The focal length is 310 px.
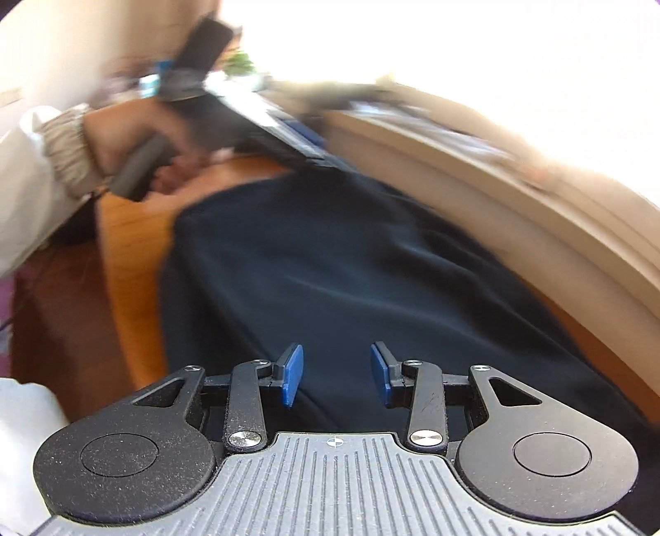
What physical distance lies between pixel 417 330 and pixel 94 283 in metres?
1.546

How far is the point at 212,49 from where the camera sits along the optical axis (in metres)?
0.166

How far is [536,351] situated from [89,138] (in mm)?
410

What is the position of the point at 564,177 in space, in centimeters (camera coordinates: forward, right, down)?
(35.1, 34.2, -15.1)

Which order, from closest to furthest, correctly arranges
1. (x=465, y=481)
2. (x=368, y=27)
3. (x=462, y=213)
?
1. (x=465, y=481)
2. (x=462, y=213)
3. (x=368, y=27)

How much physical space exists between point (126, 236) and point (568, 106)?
2.143ft

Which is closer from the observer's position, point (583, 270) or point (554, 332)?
point (554, 332)

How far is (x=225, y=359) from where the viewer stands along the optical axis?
165 millimetres

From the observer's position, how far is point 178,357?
164 millimetres

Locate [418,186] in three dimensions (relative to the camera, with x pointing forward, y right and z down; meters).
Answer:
(0.468, 0.133, -0.148)

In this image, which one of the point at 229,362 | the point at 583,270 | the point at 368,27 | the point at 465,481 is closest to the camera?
the point at 465,481

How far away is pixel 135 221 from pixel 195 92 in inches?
8.18

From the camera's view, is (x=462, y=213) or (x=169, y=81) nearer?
(x=169, y=81)

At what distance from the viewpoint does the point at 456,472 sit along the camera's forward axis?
0.047 metres

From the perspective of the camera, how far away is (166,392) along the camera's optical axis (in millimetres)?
74

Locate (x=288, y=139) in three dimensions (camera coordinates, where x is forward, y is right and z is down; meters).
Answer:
(0.220, -0.037, -0.107)

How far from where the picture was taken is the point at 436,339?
7.84 inches

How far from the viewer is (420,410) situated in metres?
0.069

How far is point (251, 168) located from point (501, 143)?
0.424m

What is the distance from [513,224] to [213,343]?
397 mm

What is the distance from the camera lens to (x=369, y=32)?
22.68 inches

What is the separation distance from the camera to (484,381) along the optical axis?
8.0cm
